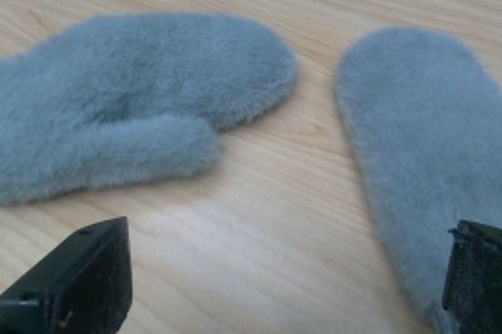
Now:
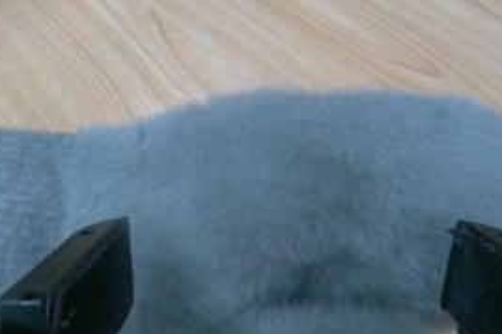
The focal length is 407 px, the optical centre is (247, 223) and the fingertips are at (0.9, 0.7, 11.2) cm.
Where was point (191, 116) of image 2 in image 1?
[50, 41]
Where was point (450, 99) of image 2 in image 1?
[210, 13]
